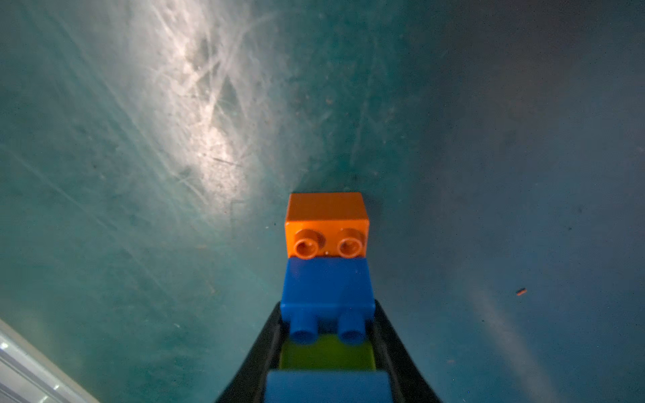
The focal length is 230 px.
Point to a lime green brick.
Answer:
[326, 353]

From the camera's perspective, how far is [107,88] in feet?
0.254

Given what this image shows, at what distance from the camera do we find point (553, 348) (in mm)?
171

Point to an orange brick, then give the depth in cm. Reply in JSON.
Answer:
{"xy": [326, 216], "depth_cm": 8.6}

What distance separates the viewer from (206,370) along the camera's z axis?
0.168 meters

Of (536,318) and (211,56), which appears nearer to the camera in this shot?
(211,56)

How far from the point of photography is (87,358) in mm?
154

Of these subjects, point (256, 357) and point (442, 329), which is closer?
point (256, 357)

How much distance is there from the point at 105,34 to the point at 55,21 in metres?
0.014

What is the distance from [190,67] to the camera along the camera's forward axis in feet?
0.247

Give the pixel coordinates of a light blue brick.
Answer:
[327,386]

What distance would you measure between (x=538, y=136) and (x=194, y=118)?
13.5 centimetres

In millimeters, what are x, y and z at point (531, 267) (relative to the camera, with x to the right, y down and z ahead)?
(119, 38, 128)

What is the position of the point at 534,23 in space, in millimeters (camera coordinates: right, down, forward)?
(70, -53, 73)

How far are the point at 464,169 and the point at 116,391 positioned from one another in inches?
11.06

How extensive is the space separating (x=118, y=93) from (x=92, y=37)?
0.60 inches

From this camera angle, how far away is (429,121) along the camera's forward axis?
0.286 ft

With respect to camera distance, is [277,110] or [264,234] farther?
[264,234]

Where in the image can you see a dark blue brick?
[326, 284]

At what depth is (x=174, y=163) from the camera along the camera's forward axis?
91 millimetres

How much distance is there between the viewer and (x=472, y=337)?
0.523 feet
